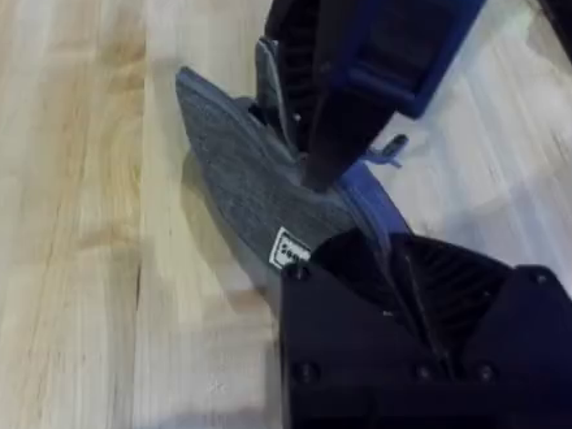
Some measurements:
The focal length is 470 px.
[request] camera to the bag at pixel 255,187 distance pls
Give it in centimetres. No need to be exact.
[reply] 23
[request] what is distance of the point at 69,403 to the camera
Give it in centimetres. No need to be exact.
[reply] 29
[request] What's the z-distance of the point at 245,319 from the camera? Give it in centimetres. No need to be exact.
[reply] 32
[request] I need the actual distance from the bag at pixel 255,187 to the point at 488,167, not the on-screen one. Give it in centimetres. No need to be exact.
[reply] 23
